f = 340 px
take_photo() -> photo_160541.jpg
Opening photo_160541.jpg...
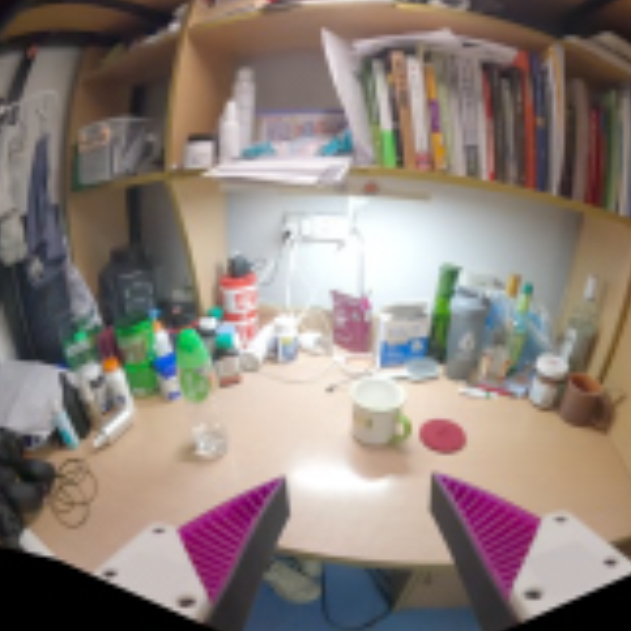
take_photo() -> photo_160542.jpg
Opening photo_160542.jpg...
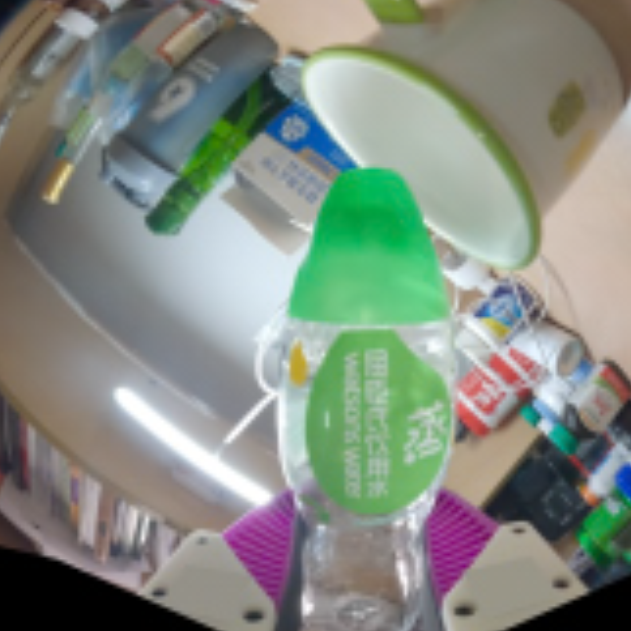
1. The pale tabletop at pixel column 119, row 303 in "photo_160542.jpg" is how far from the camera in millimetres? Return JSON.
{"answer_mm": 601}
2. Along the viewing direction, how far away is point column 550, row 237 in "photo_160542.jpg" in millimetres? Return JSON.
{"answer_mm": 221}
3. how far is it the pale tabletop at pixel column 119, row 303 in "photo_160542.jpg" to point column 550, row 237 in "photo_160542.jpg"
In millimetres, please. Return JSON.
{"answer_mm": 691}
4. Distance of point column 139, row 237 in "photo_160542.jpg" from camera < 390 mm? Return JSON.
{"answer": false}
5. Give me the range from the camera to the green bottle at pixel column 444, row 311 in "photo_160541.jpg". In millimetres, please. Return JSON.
{"answer_mm": 797}
